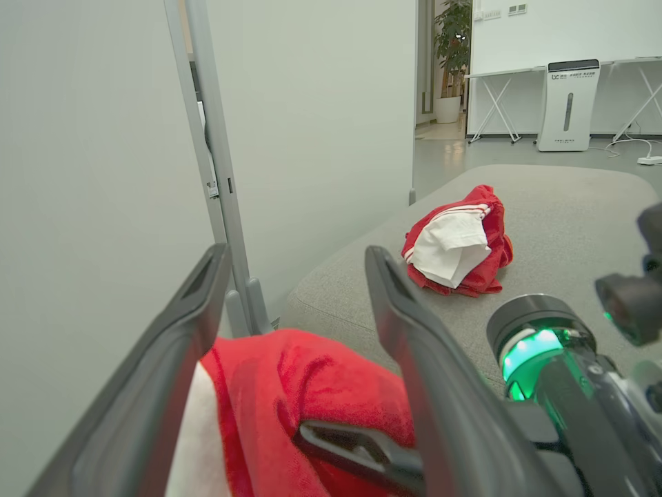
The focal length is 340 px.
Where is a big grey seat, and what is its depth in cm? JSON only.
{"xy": [573, 206], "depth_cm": 71.6}
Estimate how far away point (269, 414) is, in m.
0.101
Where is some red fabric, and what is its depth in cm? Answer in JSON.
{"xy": [291, 378], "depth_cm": 11.4}
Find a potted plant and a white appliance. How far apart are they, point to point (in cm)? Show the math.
Potted plant: pixel (454, 21), depth ≈ 407.8 cm
White appliance: pixel (573, 76), depth ≈ 254.4 cm
Gap in the image plane ≈ 143.4 cm
Depth gap = 407.8 - 254.4 = 153.4 cm
Straight-line distance = √(gap in the image plane² + depth gap²) = √(143.4² + 153.4²) = 210.0 cm
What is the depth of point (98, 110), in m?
0.543
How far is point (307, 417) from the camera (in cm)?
11.0
